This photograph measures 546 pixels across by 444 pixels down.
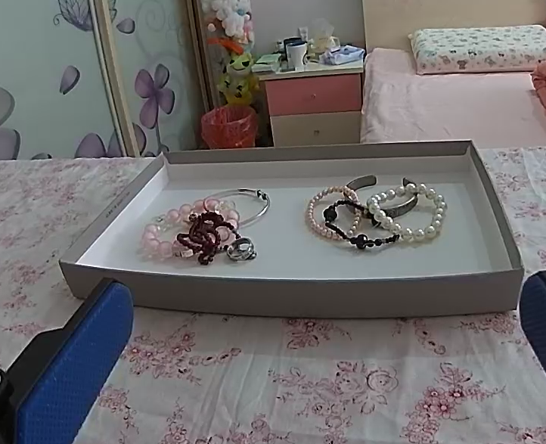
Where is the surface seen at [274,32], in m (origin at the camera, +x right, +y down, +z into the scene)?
(-0.007, -0.961, 2.254)

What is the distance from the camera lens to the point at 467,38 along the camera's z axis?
1.75m

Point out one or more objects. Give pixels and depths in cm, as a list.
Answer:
- shallow grey tray (297,297): 29.0 cm

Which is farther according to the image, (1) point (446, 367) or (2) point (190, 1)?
(2) point (190, 1)

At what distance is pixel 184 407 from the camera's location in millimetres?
254

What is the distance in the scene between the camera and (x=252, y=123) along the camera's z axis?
83.62 inches

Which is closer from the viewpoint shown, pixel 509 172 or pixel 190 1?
pixel 509 172

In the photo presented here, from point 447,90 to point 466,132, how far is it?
39.1cm

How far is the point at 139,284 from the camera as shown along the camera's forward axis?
1.038 ft

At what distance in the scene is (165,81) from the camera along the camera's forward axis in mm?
2040

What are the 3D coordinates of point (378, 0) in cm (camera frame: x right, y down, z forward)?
(48.8, -104.0, 198.6)

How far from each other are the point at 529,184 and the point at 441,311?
0.20 meters

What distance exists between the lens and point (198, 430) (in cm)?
23.8

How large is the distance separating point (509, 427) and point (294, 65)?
2015 millimetres

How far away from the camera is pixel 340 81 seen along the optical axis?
77.24 inches

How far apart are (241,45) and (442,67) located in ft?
3.23

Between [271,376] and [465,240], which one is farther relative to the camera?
[465,240]

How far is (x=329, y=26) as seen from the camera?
2043 millimetres
